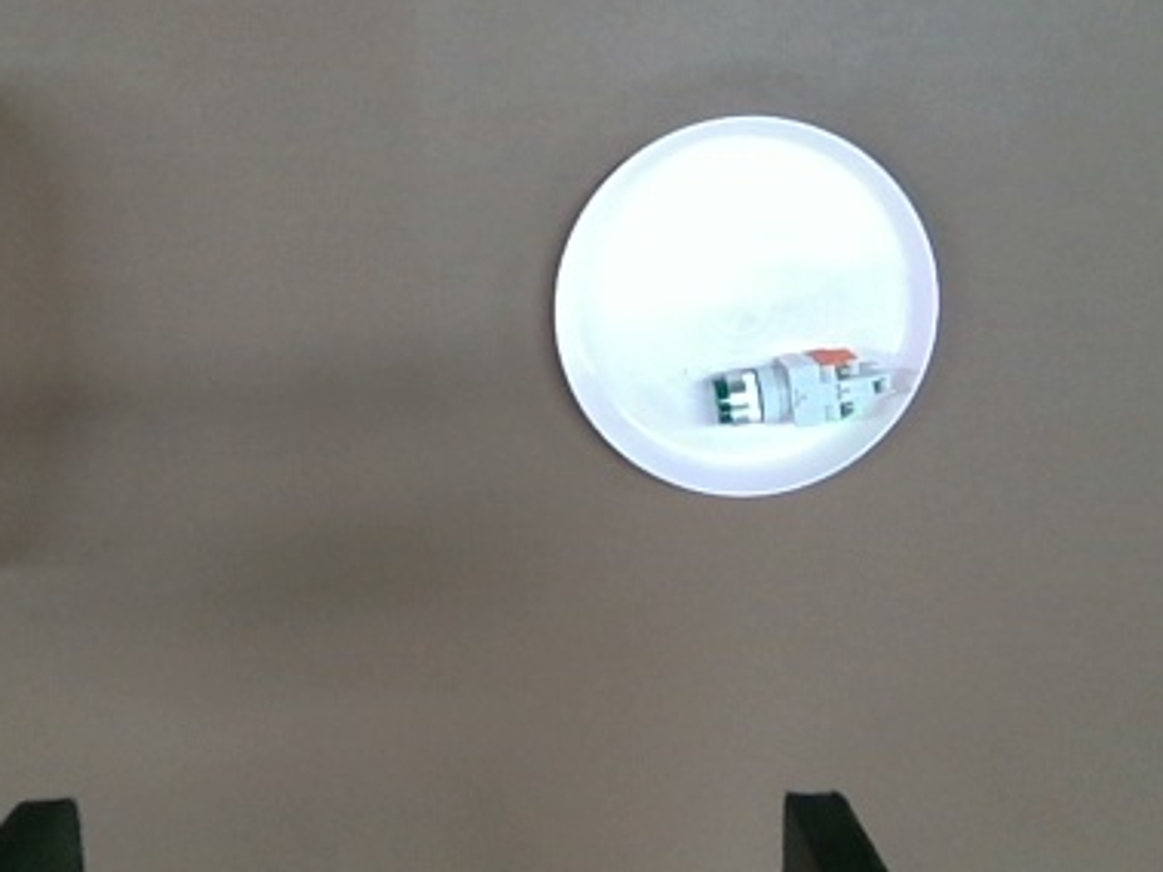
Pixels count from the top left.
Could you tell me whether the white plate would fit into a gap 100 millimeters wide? No.
